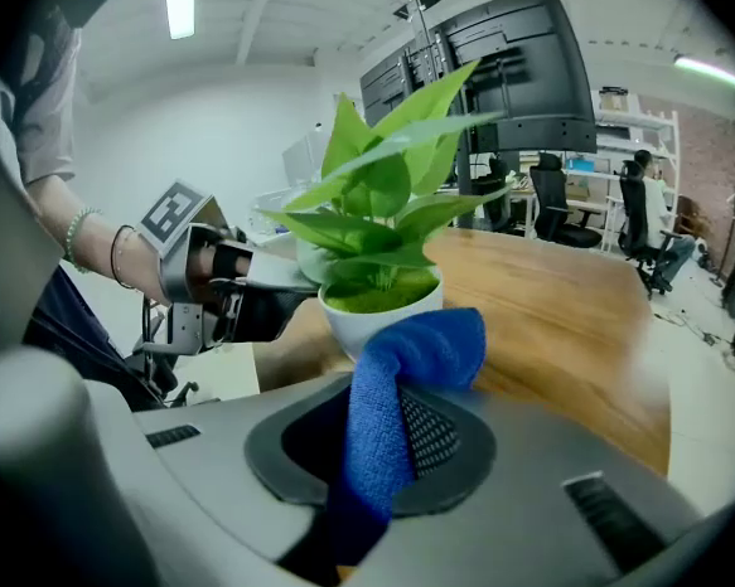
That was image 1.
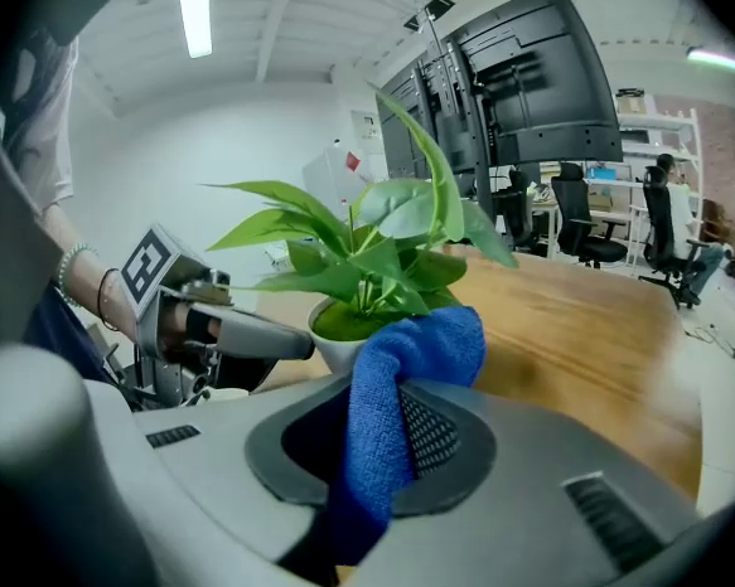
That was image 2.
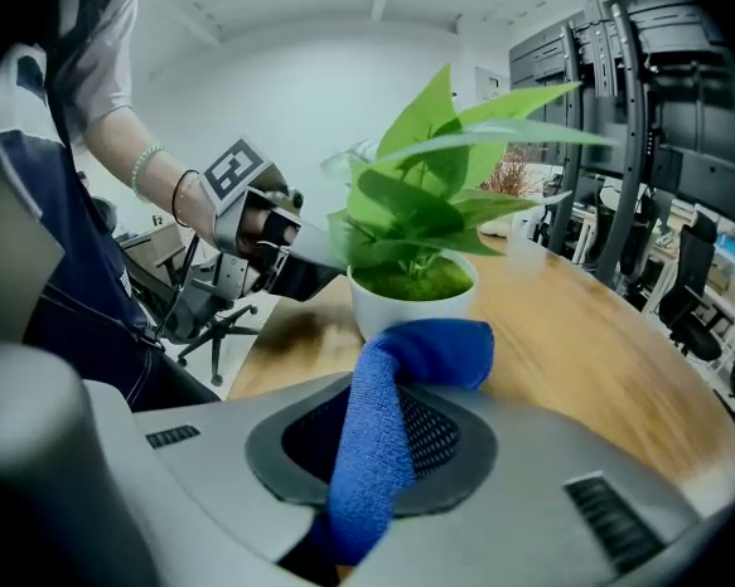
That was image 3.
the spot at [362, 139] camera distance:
62.1 inches
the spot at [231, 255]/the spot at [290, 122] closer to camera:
the spot at [231, 255]
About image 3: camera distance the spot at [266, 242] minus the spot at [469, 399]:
3.7 inches
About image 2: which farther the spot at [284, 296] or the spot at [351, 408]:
the spot at [284, 296]
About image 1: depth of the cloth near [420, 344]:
4.2 inches
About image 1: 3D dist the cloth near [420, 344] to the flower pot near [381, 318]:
1.2 inches
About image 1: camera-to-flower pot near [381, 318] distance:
4.9 inches
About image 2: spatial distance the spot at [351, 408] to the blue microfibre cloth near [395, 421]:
0.8 inches
